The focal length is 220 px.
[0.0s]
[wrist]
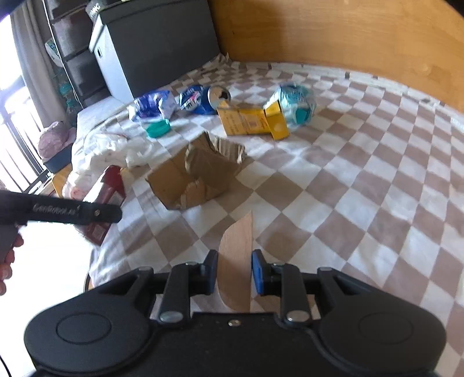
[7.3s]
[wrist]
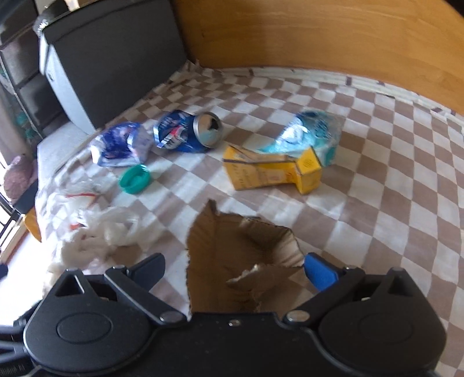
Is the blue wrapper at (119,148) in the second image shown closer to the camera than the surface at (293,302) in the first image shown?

No.

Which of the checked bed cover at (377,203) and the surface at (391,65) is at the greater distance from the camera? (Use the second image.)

The surface at (391,65).

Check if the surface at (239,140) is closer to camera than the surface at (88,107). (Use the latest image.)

Yes.

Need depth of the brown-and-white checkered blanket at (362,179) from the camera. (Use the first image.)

8.3 inches.

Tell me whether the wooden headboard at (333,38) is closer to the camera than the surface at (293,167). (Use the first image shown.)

No.

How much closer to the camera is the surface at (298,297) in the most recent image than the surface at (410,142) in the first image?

2.9 inches.

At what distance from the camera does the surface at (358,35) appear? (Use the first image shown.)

11.9 inches.

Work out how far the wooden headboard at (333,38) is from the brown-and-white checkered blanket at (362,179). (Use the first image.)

15.2 inches.

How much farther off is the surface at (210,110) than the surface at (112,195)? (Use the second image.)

3.8 inches.

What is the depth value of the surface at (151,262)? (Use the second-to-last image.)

7.5 inches.

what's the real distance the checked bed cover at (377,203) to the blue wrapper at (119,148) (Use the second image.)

16.2 inches.

